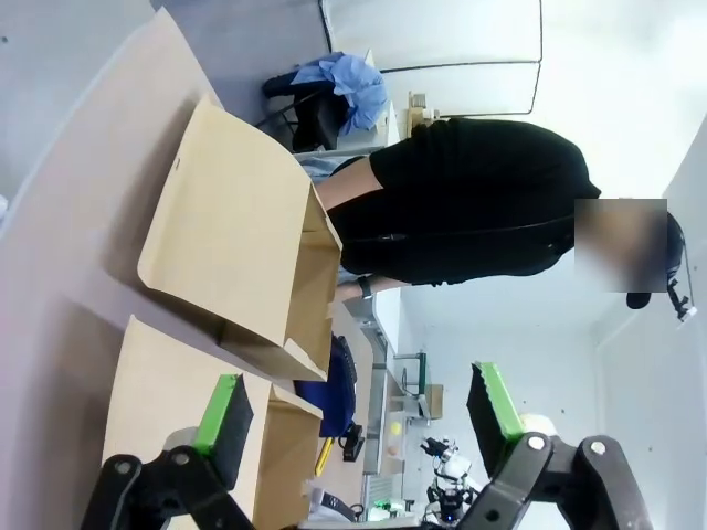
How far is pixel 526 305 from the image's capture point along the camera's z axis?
163.67 inches

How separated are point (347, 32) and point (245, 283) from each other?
11.863ft

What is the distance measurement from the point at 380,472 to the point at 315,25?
3.455 meters

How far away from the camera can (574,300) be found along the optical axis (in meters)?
3.895

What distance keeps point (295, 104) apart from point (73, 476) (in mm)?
2131

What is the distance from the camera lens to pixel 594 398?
3.666m

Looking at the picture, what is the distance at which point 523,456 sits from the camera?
87 millimetres

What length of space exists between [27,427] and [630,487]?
33.0cm

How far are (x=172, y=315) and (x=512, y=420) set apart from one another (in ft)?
1.180

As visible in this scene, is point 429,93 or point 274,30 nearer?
point 274,30

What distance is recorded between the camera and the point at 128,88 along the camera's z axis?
1.003 feet

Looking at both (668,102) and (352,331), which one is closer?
(352,331)

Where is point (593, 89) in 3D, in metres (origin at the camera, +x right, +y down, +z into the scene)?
(2.071, -1.563, 2.770)

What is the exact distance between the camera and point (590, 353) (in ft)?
13.043

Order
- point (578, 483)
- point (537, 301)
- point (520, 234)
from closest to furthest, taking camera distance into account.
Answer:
1. point (578, 483)
2. point (520, 234)
3. point (537, 301)

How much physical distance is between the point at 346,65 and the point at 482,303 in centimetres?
311.0

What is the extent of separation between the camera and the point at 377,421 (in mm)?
2102

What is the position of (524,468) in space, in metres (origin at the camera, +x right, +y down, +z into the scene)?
(0.041, 0.048, 0.082)

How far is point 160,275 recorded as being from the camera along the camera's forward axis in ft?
1.098

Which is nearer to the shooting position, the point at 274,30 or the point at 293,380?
the point at 293,380

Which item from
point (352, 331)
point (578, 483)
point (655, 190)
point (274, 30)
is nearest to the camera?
point (578, 483)

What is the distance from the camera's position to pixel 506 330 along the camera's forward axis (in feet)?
14.563

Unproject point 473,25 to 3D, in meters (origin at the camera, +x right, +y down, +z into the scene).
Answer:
(1.019, -2.090, 2.862)
